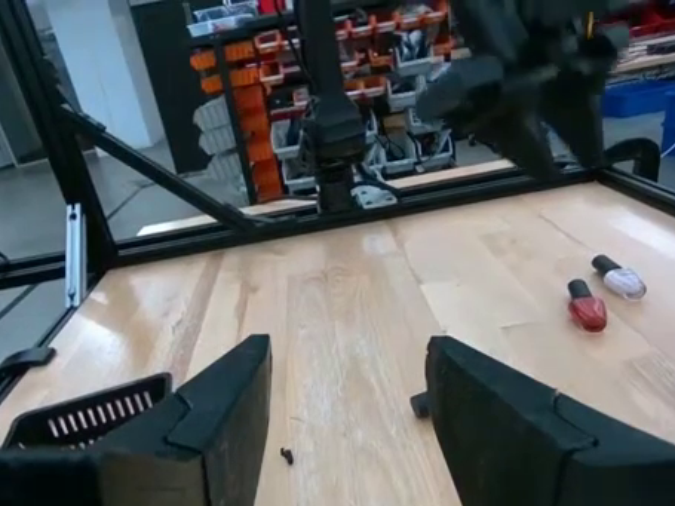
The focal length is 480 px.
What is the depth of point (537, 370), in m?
0.357
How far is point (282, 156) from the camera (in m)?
2.523
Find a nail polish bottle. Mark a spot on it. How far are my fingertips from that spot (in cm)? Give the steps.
Where the fingertips would meet: at (346, 351), depth ≈ 10.9 cm
Nail polish bottle: at (620, 279), depth ≈ 42.0 cm
Forward = object depth - fingertip depth = 42.0 - 10.9 = 31.1 cm
Right of the fingertips ≈ 27.3 cm
Down from the fingertips ≈ -1.0 cm
Straight-line distance = sqrt(forward^2 + right^2 + down^2) = sqrt(31.1^2 + 27.3^2 + (-1.0)^2) = 41.4 cm
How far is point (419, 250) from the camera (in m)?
0.583
